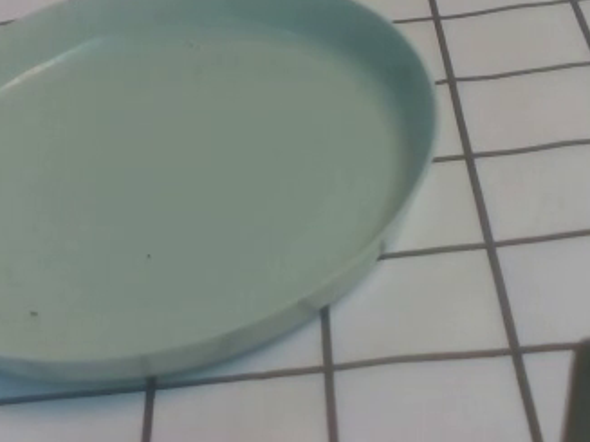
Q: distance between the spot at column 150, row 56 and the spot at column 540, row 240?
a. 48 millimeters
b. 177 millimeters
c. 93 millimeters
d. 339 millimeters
b.
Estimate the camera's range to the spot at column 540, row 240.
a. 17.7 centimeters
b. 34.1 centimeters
b.
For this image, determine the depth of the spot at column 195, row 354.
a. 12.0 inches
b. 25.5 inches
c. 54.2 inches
a.
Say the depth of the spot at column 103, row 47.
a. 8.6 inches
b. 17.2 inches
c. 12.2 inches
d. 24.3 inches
b.
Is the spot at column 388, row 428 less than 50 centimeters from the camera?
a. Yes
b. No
a.
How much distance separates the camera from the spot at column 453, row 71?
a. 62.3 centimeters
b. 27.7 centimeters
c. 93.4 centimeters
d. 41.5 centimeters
d.
